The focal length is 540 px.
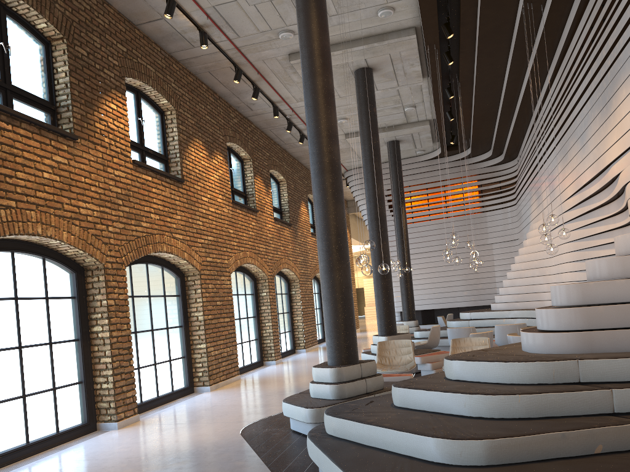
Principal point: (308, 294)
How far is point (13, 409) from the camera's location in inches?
241

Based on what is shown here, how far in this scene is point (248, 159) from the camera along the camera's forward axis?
1343 cm

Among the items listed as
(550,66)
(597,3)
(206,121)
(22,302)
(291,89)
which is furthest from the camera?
(291,89)

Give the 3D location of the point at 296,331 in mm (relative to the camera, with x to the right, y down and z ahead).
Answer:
(-380, 1128, 16551)

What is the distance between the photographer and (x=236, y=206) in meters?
12.1

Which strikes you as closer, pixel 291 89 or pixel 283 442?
pixel 283 442

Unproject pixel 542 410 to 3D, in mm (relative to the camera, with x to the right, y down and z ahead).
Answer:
(1564, 777, 3621)

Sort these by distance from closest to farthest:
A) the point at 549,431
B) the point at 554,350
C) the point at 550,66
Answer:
the point at 549,431 < the point at 554,350 < the point at 550,66

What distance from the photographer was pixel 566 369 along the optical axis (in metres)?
3.80

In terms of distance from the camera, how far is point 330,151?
638 centimetres

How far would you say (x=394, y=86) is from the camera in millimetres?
11780

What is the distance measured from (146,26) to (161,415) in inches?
243

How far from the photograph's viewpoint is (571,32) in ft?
27.1

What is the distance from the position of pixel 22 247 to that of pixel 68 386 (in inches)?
73.6

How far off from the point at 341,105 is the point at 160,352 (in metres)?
7.47

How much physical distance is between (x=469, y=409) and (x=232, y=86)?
31.2 feet

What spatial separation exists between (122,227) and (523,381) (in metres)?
5.99

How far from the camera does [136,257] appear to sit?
8.13 meters

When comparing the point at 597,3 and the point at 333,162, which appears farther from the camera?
the point at 597,3

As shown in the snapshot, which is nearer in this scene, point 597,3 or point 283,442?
point 283,442

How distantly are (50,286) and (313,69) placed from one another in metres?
4.21

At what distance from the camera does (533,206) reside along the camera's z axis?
13.2 m

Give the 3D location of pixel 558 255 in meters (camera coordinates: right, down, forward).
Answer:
(5.01, -0.79, 10.88)
